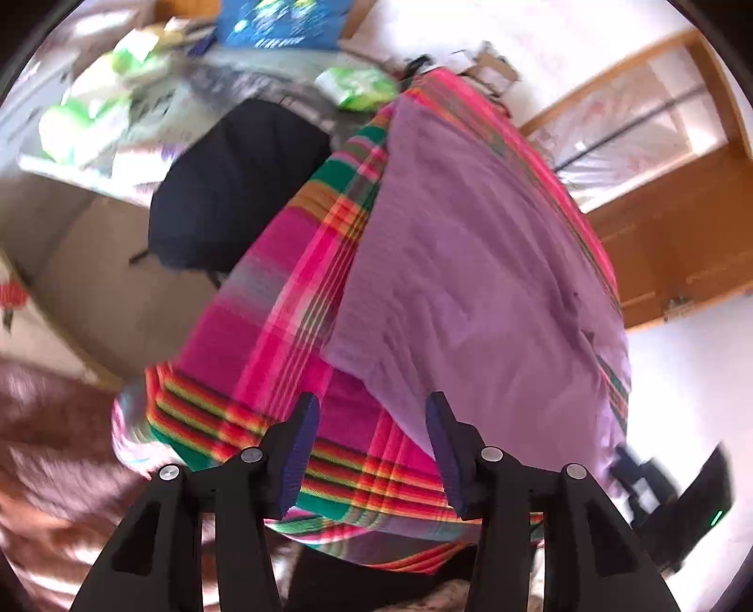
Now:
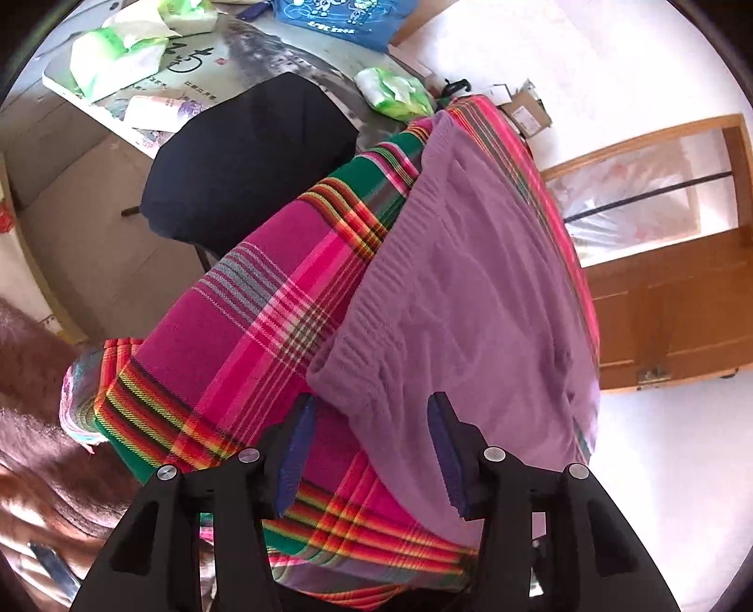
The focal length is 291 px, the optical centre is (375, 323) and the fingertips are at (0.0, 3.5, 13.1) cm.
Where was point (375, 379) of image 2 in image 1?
[381, 344]
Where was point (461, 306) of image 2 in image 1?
[453, 267]
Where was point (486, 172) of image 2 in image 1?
[456, 141]
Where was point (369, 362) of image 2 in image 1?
[372, 332]
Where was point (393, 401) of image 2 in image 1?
[402, 362]
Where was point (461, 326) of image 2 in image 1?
[456, 285]
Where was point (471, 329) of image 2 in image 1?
[467, 287]
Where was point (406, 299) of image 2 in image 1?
[395, 271]
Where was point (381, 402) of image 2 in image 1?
[391, 364]
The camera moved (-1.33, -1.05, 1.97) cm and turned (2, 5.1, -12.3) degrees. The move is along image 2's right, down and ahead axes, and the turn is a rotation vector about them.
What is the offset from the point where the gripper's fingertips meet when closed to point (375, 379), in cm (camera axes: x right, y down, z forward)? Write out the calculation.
In image 1: (381, 344)
Lens distortion: small
With the camera's turn undone = (381, 344) rotated by (-2, -5.1, 12.3) degrees = (350, 352)
Disparity in y = 352 - 379 = -27 px
Pixels from centre = 352 - 323 = 29 px
Depth = (focal length × move down - pixels from centre × move ahead) / disparity = (291 × (-1.05) - 29 × 1.97) / (-27) = (-305.55 - 57.13) / (-27) = -362.68 / (-27) = 13.4 cm
Right of the camera = (x - centre x) × depth / focal length = (375 - 375) × 13.4 / 291 = 0.0 cm
Down from the camera = (y - centre y) × depth / focal length = (379 - 323) × 13.4 / 291 = 2.6 cm
From the fingertips = (right, down, depth) - fingertips = (0.0, 2.6, 13.4) - (0.0, 3.5, 13.1) = (0.0, -0.9, 0.3) cm
Between the fingers? maybe
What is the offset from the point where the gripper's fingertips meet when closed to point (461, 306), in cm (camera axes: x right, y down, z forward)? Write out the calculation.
In image 1: (453, 267)
Lens distortion: small
With the camera's turn undone = (453, 267) rotated by (-2, -5.1, 12.3) degrees = (434, 293)
Disparity in x = 434 - 461 = -27 px
Pixels from centre = 434 - 375 = 59 px
Depth = (focal length × move right - pixels from centre × move ahead) / disparity = (291 × (-1.33) - 59 × 1.97) / (-27) = (-387.03 - 116.23) / (-27) = -503.26 / (-27) = 18.6 cm
Right of the camera ≈ 5.7 cm
Down from the camera ≈ -1.1 cm
From the fingertips = (right, down, depth) - fingertips = (5.7, -1.1, 18.6) - (0.0, 3.5, 13.1) = (5.7, -4.6, 5.5) cm
Between the fingers? no
